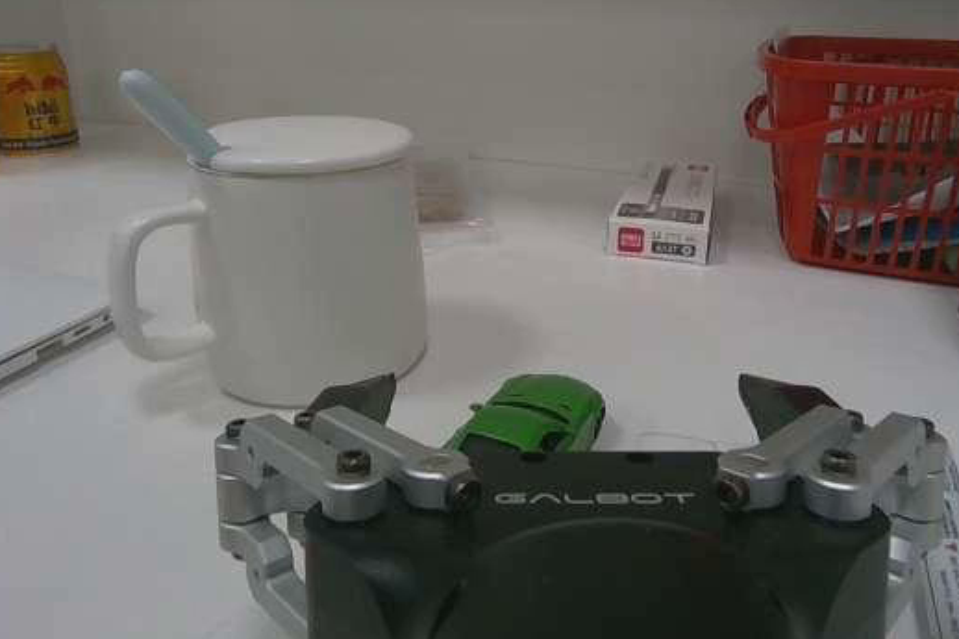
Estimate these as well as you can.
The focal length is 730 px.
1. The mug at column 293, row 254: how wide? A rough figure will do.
roughly 11 centimeters
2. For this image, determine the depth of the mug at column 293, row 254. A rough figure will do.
That's 25 centimeters.
